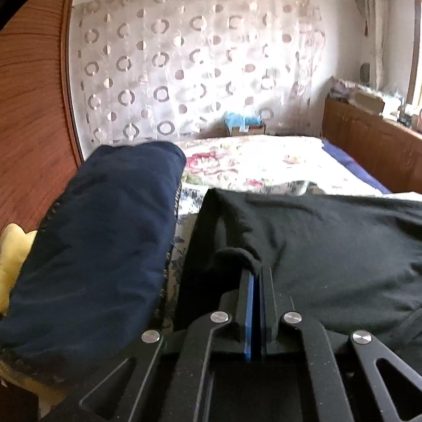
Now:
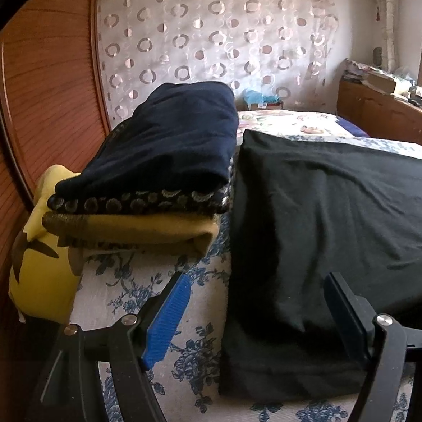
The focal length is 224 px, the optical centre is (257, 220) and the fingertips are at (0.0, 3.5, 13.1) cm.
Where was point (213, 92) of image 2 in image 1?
[146, 173]
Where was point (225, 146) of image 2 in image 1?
[143, 306]
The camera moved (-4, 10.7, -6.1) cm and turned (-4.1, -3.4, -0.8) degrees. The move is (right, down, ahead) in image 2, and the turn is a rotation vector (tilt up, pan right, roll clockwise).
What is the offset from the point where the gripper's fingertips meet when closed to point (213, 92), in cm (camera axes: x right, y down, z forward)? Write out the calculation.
In image 1: (146, 173)
Lens distortion: too large to triangulate
Estimated depth ≈ 25.3 cm
Right of the camera ≈ -5.7 cm
Down from the camera ≈ -16.8 cm
From the fingertips = (right, down, depth) - fingertips = (-5.7, -16.8, 25.3) - (0.0, 3.5, 13.1) = (-5.7, -20.3, 12.2) cm
Is that point where the fingertips would close? no
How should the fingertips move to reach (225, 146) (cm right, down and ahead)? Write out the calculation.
In image 1: (143, 306)
Lens distortion: too large to triangulate
Estimated depth ≈ 16.9 cm
Right of the camera ≈ -2.6 cm
Down from the camera ≈ -5.8 cm
From the fingertips = (right, down, depth) - fingertips = (-2.6, -5.8, 16.9) - (0.0, 3.5, 13.1) = (-2.6, -9.3, 3.8) cm
Is that point where the fingertips would close? no
